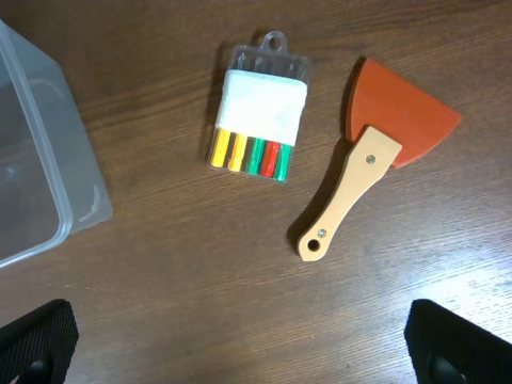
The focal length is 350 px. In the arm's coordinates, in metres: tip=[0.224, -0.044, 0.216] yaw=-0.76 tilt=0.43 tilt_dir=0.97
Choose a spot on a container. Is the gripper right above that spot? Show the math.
Container: pixel (2, 190)
Where the gripper would land: (254, 227)
Gap right in the picture ≈ -0.252 m
Gap up in the picture ≈ 0.034 m
Picture right, in the arm's axes = (cos(yaw), sin(yaw)) = (cos(-0.76), sin(-0.76)) = (0.725, -0.689)
Picture up, in the arm's axes = (-sin(yaw), cos(yaw)) = (0.689, 0.725)
Move = gap right × picture right + gap up × picture up = -0.252 × (0.725, -0.689) + 0.034 × (0.689, 0.725) = (-0.159, 0.198) m
New position = tip + move = (0.224, -0.044) + (-0.159, 0.198) = (0.065, 0.154) m
Distance to move = √((-0.159)² + 0.198²) = 0.254 m
Lined up (within 0.02 m)? 0.254 ≥ 0.02, so no
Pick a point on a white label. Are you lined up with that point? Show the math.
White label: pixel (264, 97)
Where the gripper would land: (254, 227)
Gap right in the picture ≈ 0.008 m
Gap up in the picture ≈ 0.115 m
Picture right, in the arm's axes = (cos(yaw), sin(yaw)) = (cos(-0.76), sin(-0.76)) = (0.725, -0.689)
Picture up, in the arm's axes = (-sin(yaw), cos(yaw)) = (0.689, 0.725)
Move = gap right × picture right + gap up × picture up = 0.008 × (0.725, -0.689) + 0.115 × (0.689, 0.725) = (0.085, 0.078) m
New position = tip + move = (0.224, -0.044) + (0.085, 0.078) = (0.309, 0.034) m
Distance to move = √(0.085² + 0.078²) = 0.115 m
Lined up (within 0.02 m)? 0.115 ≥ 0.02, so no
